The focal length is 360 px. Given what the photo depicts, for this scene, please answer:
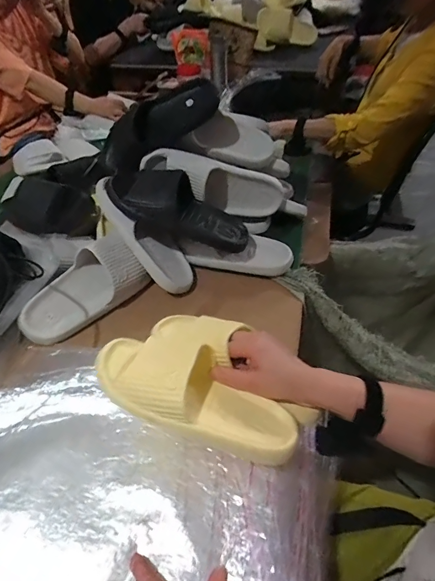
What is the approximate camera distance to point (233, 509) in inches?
16.95

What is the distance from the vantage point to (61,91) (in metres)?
1.35

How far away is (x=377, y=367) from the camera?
0.72 meters

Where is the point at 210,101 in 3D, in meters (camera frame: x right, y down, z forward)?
(-0.013, -0.365, 0.695)

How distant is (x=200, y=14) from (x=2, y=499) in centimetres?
192.0

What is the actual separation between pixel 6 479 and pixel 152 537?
7.92 inches

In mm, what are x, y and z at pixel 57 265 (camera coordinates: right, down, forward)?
(-308, -48, 690)

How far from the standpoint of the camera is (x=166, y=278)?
2.235ft

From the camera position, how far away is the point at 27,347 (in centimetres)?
61.4

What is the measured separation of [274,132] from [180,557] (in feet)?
3.45

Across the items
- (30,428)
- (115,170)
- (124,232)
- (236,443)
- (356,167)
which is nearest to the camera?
(236,443)

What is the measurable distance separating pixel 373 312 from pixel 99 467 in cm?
84.5

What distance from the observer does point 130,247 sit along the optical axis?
2.231ft

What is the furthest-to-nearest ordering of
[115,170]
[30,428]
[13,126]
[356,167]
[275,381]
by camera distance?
1. [13,126]
2. [356,167]
3. [115,170]
4. [30,428]
5. [275,381]

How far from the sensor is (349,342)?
28.54 inches

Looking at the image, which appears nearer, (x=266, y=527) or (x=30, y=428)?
(x=266, y=527)

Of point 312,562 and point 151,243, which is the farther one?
point 151,243

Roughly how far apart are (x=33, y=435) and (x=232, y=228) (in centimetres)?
47.7

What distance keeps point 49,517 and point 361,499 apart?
0.45 m

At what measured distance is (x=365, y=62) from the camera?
70.08 inches

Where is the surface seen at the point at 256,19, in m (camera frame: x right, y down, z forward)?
(0.194, -1.360, 1.806)

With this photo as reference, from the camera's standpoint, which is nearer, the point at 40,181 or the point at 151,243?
the point at 151,243

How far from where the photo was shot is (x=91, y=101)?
4.462 feet
